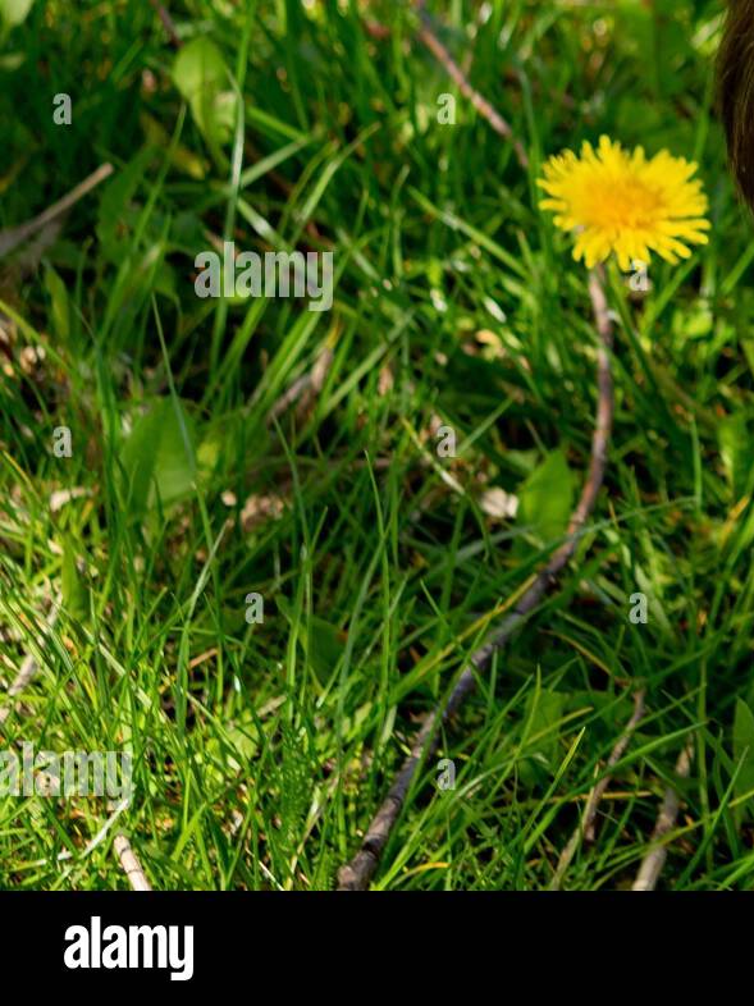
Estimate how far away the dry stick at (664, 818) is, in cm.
84.7
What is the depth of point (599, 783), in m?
0.85
